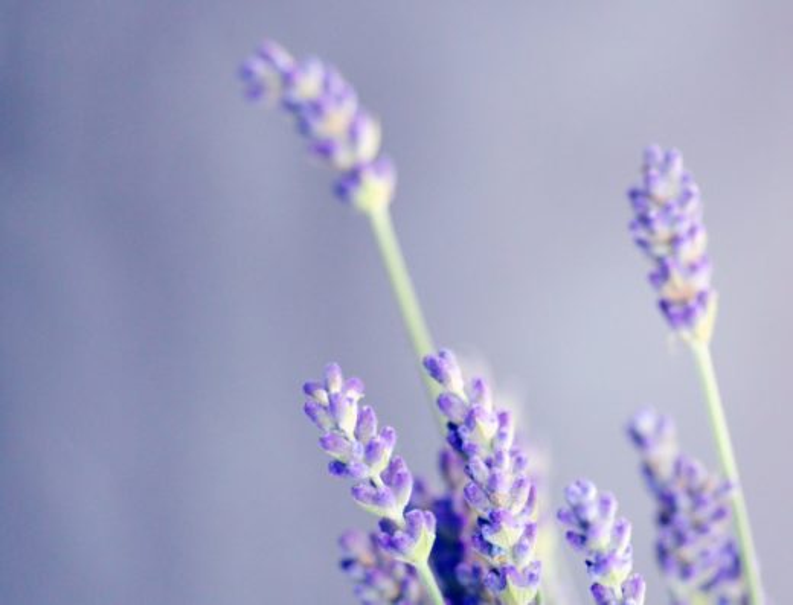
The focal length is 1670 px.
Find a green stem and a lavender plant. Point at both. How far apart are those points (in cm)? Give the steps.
Green stem: pixel (404, 296), depth ≈ 33.2 cm
Lavender plant: pixel (688, 305), depth ≈ 33.6 cm
Difference across the image ≈ 5.7 cm
Depth difference = 33.6 − 33.2 = 0.4 cm
Straight-line distance = √(difference across the image² + depth difference²) = √(5.7² + 0.4²) = 5.7 cm
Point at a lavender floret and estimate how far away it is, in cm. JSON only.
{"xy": [369, 464], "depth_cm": 31.5}
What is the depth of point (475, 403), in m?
0.32
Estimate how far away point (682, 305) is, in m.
0.34
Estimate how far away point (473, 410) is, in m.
0.32
